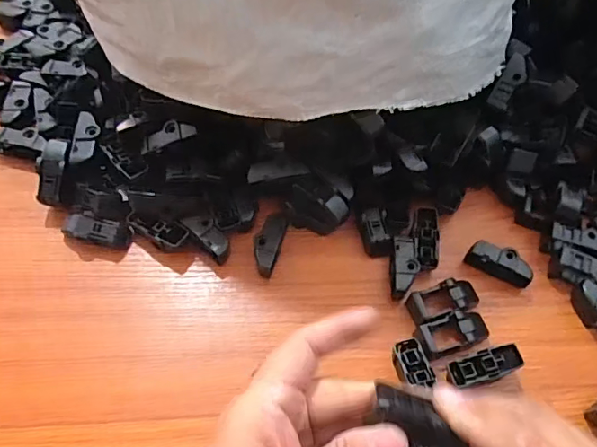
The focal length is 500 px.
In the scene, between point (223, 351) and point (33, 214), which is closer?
point (223, 351)

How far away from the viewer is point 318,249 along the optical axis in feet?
1.206

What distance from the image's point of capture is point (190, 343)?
33.2 centimetres

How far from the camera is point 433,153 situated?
1.243 ft

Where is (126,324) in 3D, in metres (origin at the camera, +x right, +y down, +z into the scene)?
(-0.113, 0.066, 0.336)

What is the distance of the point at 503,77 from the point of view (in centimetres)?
38.0

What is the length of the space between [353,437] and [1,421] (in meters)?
0.224

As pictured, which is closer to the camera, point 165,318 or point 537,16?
point 165,318

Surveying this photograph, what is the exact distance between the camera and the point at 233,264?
0.361 meters

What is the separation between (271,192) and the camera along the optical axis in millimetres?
369

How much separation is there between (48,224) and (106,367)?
119 mm

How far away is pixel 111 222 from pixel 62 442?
141mm

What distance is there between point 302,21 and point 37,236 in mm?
240

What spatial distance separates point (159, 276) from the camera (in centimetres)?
35.3

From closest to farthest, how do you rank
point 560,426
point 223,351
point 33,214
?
point 560,426
point 223,351
point 33,214

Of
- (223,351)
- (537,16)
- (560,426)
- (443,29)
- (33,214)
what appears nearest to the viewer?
(560,426)

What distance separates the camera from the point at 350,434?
0.206 meters

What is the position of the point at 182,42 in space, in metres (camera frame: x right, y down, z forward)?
(-0.069, -0.108, 0.304)

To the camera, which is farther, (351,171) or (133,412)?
(351,171)

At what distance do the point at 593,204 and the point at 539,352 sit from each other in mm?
142

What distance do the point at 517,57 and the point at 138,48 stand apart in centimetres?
27.6

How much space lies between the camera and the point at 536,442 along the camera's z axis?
18.3cm

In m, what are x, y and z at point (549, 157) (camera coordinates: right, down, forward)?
(0.194, -0.051, 0.382)
